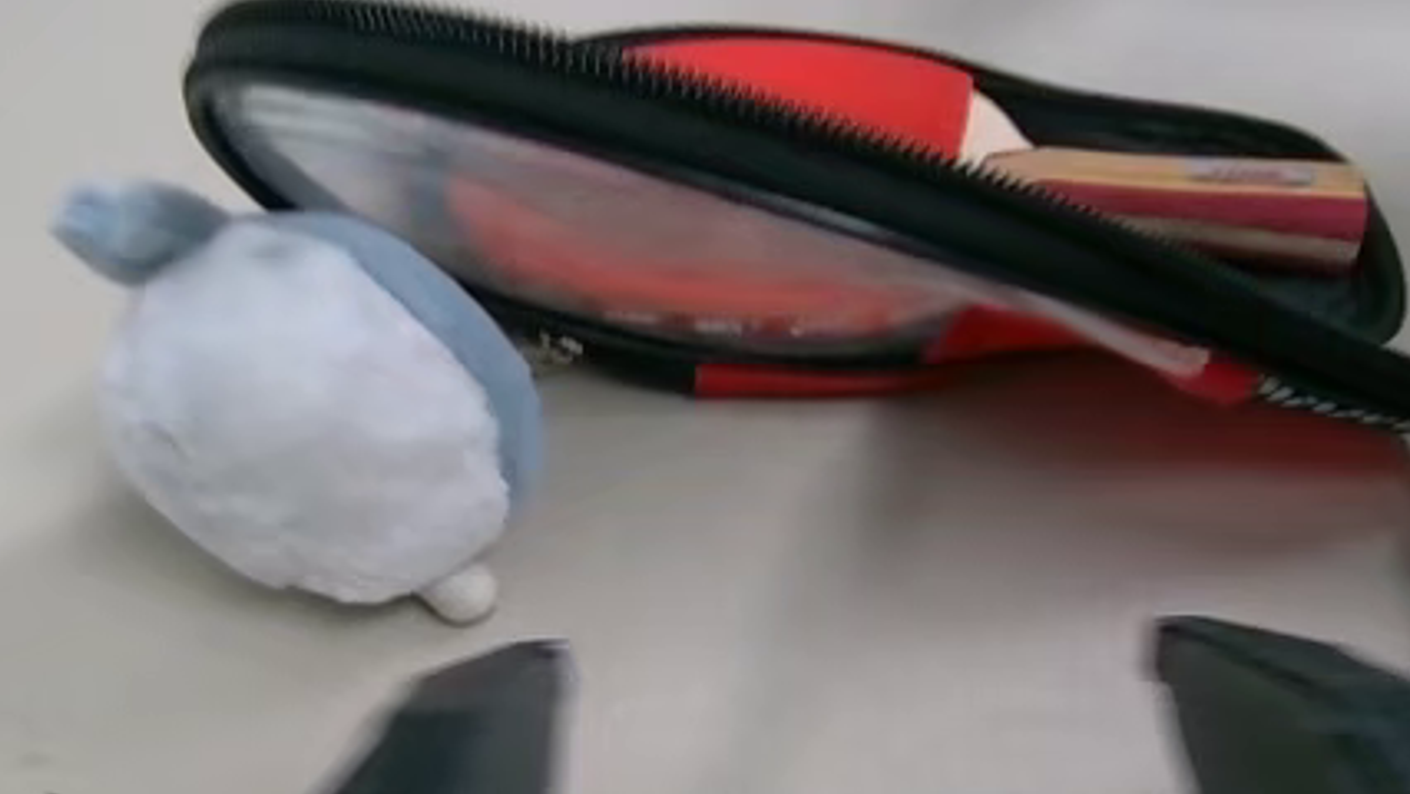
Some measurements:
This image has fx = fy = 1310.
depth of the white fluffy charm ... 7.6 inches
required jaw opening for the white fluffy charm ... 2.7 inches
